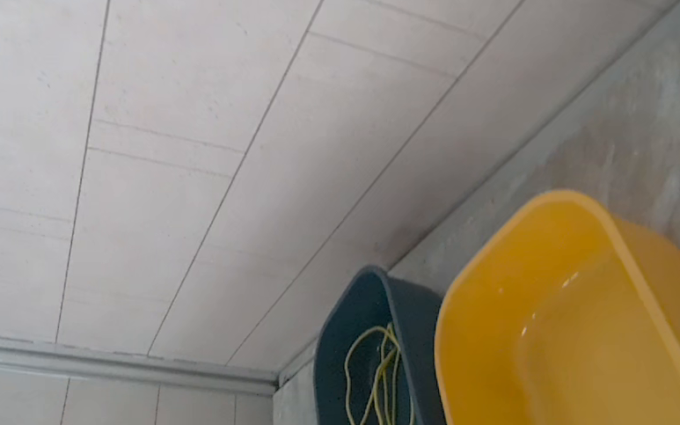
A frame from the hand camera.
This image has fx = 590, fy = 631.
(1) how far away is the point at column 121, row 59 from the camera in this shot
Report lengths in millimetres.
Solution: 409
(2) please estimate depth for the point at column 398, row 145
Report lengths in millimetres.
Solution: 513
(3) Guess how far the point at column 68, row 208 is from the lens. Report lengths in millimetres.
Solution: 558
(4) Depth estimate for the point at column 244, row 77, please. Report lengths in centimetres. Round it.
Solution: 44
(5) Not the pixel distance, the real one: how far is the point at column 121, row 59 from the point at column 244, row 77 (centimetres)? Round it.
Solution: 9
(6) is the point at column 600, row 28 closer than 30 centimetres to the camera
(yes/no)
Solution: No
